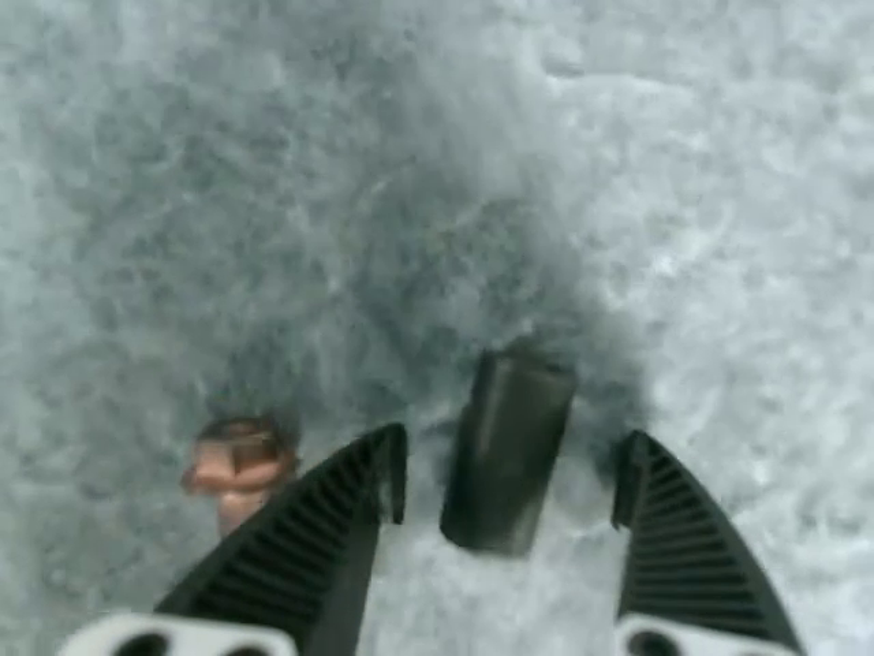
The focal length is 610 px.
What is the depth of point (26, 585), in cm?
12.6
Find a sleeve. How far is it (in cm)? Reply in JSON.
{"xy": [508, 472], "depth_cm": 11.1}
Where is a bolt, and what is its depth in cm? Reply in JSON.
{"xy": [236, 466], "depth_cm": 11.2}
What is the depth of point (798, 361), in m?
0.118
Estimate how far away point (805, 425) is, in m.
0.119
